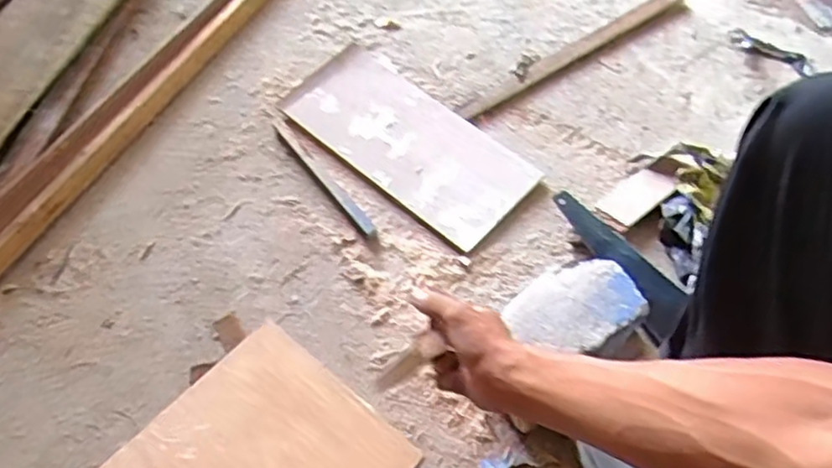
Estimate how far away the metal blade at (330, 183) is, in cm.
97.0
